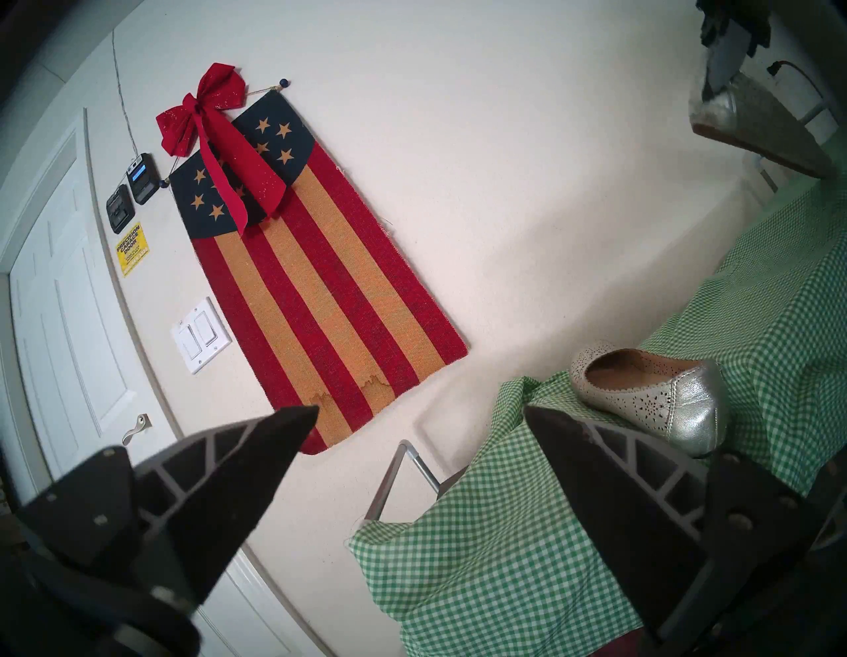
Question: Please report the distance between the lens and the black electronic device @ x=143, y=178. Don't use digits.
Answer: sixty-five centimetres

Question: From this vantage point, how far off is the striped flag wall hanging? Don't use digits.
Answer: fifty-six centimetres

